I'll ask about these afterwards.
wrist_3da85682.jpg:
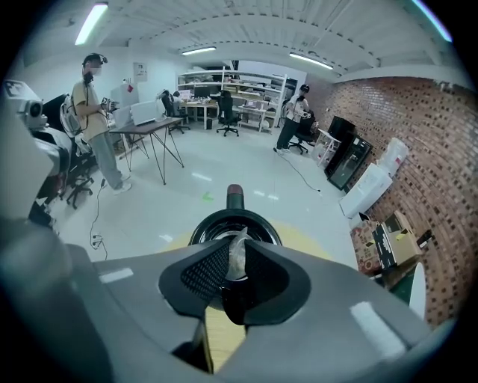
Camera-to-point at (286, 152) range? 2.56 m
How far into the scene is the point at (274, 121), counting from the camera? 3.40 m
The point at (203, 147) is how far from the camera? 2.26 m
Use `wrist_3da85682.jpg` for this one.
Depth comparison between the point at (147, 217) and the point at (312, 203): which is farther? The point at (312, 203)
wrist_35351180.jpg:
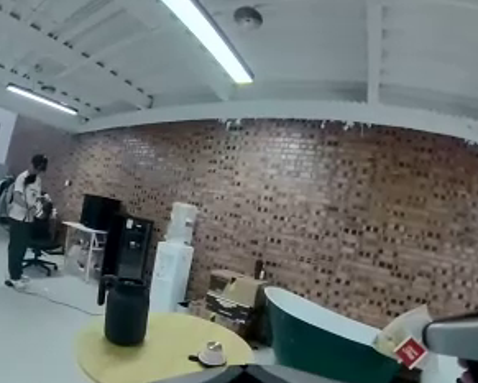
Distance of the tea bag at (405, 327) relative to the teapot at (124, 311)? 0.71 m
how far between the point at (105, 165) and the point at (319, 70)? 3.48 m
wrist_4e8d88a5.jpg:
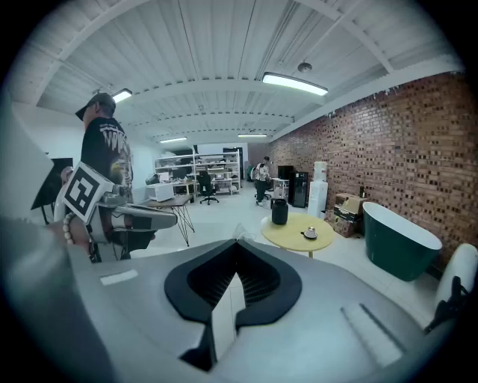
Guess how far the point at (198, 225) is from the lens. 2.34 m
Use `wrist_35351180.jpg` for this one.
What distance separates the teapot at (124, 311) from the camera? 0.63 m
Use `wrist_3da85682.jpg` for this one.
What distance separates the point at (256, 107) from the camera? 3.03 m
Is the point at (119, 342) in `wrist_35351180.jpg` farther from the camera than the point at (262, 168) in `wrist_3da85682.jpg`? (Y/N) N
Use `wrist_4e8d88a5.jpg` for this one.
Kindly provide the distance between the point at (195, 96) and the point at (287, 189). 3.73 m
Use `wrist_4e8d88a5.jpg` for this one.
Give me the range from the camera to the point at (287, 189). 3.62 m
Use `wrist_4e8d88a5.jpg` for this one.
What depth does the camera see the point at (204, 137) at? 4.64 m
